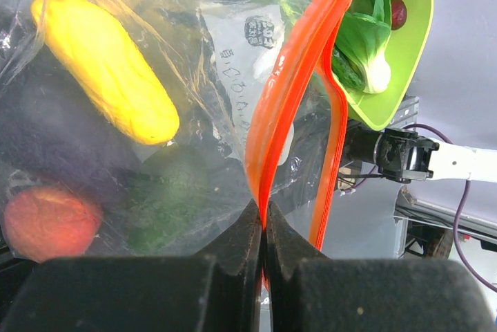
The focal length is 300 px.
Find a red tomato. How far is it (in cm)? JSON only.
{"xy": [45, 221], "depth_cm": 23.0}
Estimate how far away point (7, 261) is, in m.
0.26
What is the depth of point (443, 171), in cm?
47.1
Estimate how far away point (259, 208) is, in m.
0.12
